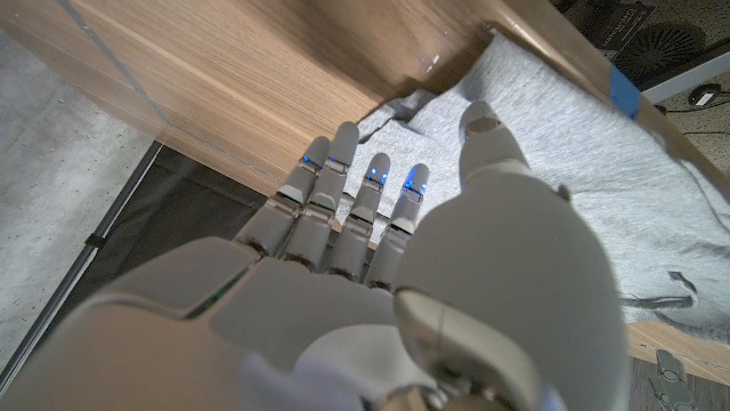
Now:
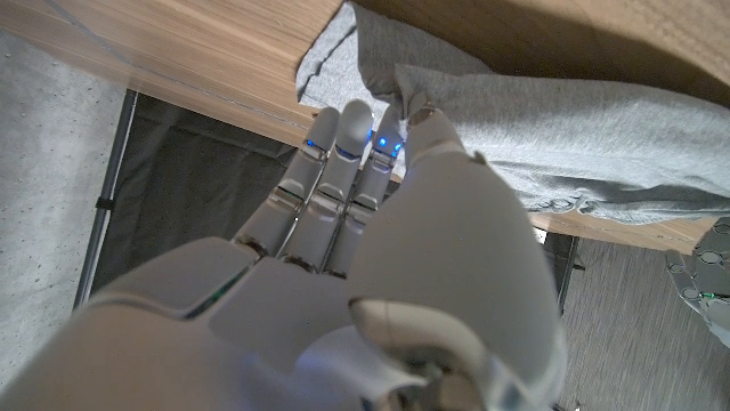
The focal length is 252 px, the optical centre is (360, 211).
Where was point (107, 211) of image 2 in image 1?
[95, 249]
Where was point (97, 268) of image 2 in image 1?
[60, 309]
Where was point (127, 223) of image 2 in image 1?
[111, 263]
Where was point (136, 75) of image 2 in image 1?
[167, 131]
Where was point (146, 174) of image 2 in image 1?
[146, 217]
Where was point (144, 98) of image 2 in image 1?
[166, 150]
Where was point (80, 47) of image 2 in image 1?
[129, 104]
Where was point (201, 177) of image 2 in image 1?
[199, 227]
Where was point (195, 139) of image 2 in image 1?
[203, 192]
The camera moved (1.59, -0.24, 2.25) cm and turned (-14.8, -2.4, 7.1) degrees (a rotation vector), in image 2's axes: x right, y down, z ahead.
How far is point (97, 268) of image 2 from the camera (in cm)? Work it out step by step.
Same point in image 1: (60, 309)
Lens distortion: small, but non-square pixels can throw off triangulation
Estimated depth ≈ 64.2 cm
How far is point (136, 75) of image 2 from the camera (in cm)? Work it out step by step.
Same point in image 1: (167, 131)
Lens distortion: small, but non-square pixels can throw off triangulation
Estimated depth ≈ 48.4 cm
